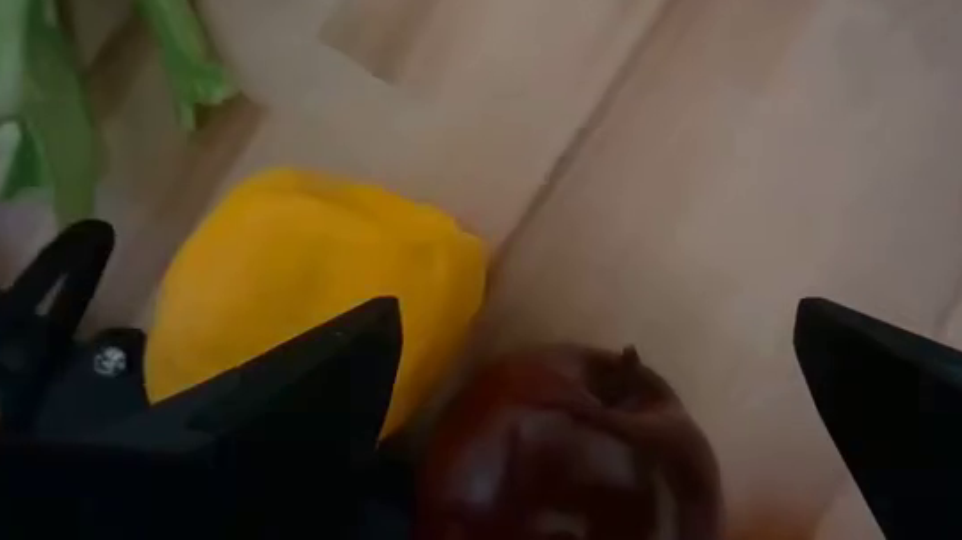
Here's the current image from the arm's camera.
Prompt: Left or right: where is the yellow pepper near 301,283 relative to the jaws?
Response: To line up with the yellow pepper near 301,283, the gripper must shift left.

Prompt: Estimate the vertical offset, in the gripper's frame, from the end-effector axis to the dark red apple near 568,443. Measure in centimetres.
Response: In the gripper's frame, the dark red apple near 568,443 sits relative to its pointing line, up or down, at 3.1 cm down.

Prompt: how far away is the dark red apple near 568,443 from the camera in this shot
Measure in centimetres.
Response: The image puts the dark red apple near 568,443 at a depth of 12.4 cm.

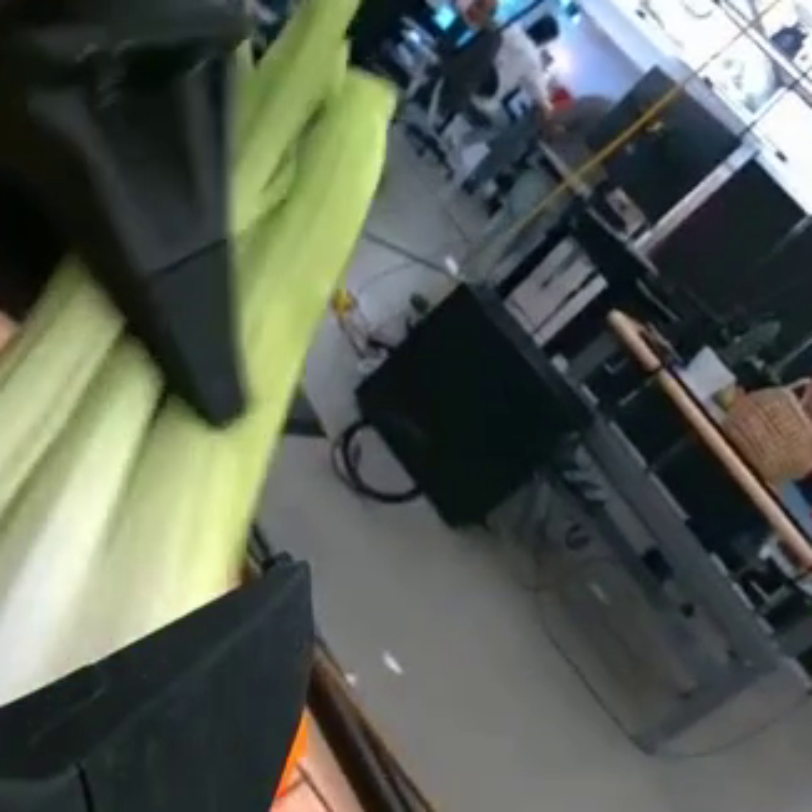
Prompt: Left or right: where is the leek near 31,549 relative to the jaws?
Response: To line up with the leek near 31,549, the gripper must shift left.

Prompt: how far away is the leek near 31,549 from the camera in this shot
Measure in centimetres.
Response: The image puts the leek near 31,549 at a depth of 13.3 cm.

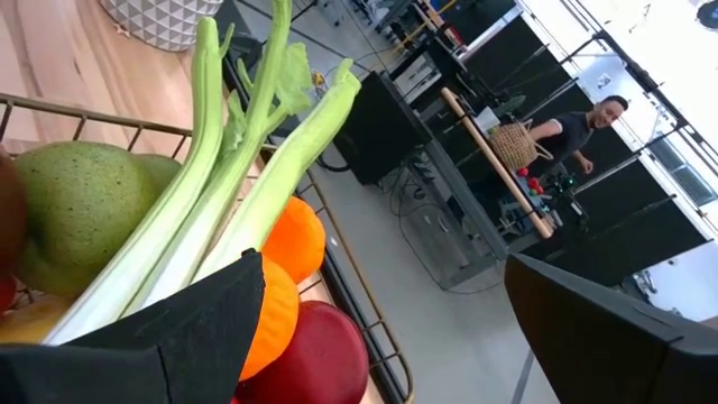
Prompt: Left or right: where is the green pear near 79,213 relative to the jaws?
Response: To line up with the green pear near 79,213, the gripper must shift left.

Prompt: how far away is the green pear near 79,213 from the camera in this shot
Measure in centimetres.
Response: The image puts the green pear near 79,213 at a depth of 15.4 cm.

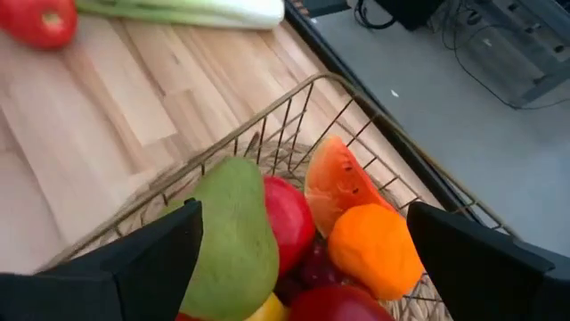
Prompt: Left or right: where is the green pear near 236,233 relative to the jaws?
Response: To line up with the green pear near 236,233, the gripper must shift left.

Prompt: how far away is the orange-red wedge near 338,182 from the camera in this shot
Measure in centimetres.
Response: The image puts the orange-red wedge near 338,182 at a depth of 25.9 cm.

